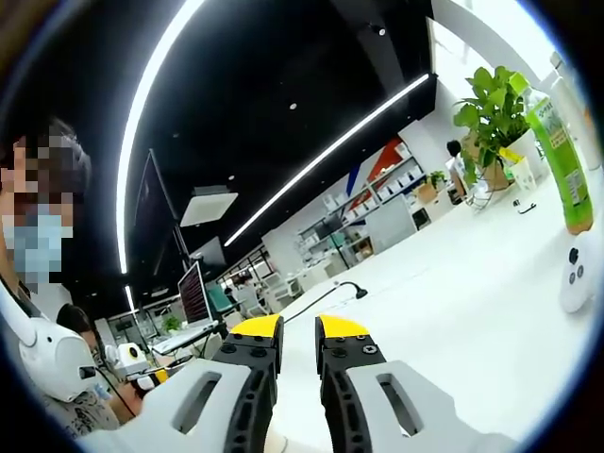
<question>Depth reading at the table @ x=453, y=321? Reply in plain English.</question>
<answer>0.18 metres.</answer>
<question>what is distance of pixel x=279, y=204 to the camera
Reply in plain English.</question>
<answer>Looks like 5.19 metres.</answer>
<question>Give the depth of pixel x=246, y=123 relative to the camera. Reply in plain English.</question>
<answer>The camera is 2.43 metres from pixel x=246, y=123.</answer>
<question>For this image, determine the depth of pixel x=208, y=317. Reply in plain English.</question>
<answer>Its depth is about 0.63 metres.</answer>
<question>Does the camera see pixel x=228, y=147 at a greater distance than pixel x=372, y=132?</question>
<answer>No</answer>
